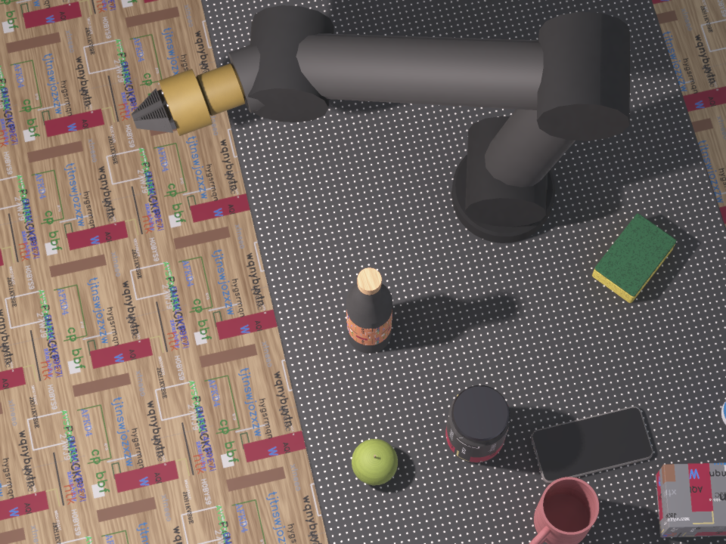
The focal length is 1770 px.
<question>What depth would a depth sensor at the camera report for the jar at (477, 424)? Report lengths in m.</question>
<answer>2.2m.</answer>
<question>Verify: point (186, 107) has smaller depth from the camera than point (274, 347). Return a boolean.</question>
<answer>True</answer>
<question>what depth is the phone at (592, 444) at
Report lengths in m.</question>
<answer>2.4m.</answer>
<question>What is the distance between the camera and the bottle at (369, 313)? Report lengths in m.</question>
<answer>2.3m.</answer>
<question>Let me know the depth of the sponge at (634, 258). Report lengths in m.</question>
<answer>2.4m.</answer>
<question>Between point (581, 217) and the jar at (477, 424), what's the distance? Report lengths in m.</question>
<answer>0.4m.</answer>
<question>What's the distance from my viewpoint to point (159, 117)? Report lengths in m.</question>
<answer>2.3m.</answer>
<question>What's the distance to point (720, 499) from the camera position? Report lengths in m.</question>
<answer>2.3m.</answer>
